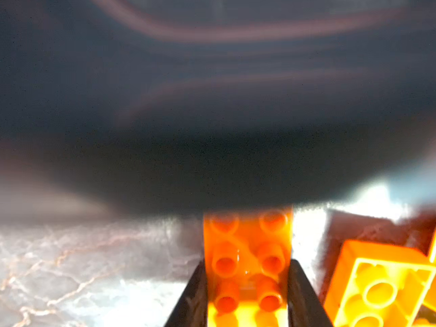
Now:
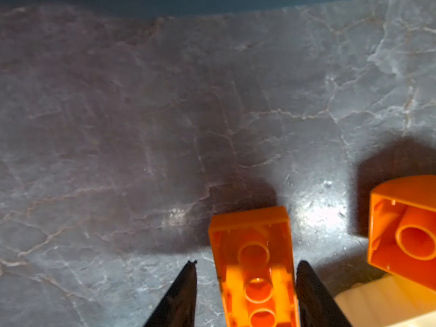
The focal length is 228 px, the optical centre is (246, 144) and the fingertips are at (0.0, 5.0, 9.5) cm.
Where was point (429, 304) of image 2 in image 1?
out of view
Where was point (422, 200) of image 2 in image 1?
out of view
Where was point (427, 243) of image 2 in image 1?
out of view
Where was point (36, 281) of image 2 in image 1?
out of view
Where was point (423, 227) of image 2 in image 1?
out of view
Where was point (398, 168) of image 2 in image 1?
out of view
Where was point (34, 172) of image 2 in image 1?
[65, 221]
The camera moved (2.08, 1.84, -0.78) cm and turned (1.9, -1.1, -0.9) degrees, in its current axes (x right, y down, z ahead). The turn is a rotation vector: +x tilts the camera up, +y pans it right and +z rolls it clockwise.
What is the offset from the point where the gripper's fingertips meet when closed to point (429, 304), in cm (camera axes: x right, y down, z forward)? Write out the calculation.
Same point in image 1: out of view, so can't triangulate
Estimated depth ~ 9.1 cm
Right of the camera ~ 7.4 cm
Down from the camera ~ 6.0 cm
From the fingertips = (right, down, depth) - fingertips = (7.4, 6.0, 9.1) - (0.0, 5.0, 9.5) = (7.4, 1.0, -0.4) cm
If I closed now, would that point be between the fingertips? no
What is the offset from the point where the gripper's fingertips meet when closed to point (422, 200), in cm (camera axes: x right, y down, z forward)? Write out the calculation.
Same point in image 1: out of view, so can't triangulate
Estimated depth ~ 8.2 cm
Right of the camera = (x - centre x) * depth / focal length = (422 - 246) * 8.2 / 228 = 6.3 cm
Down from the camera = (y - centre y) * depth / focal length = (200 - 144) * 8.2 / 228 = 2.0 cm
From the fingertips = (right, down, depth) - fingertips = (6.3, 2.0, 8.2) - (0.0, 5.0, 9.5) = (6.3, -3.0, -1.3) cm
If I closed now, would that point be between the fingertips? no
